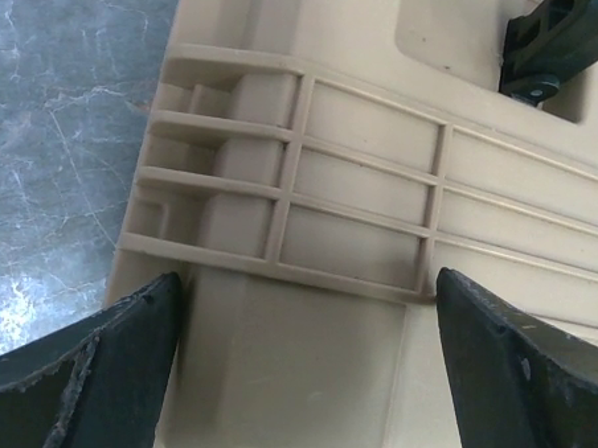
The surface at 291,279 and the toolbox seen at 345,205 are 2.6 cm apart.
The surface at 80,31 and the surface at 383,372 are 28.8 cm apart.
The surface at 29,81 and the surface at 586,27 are 29.7 cm apart.
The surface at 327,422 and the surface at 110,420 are 6.4 cm apart.
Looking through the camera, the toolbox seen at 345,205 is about 14.6 cm away.
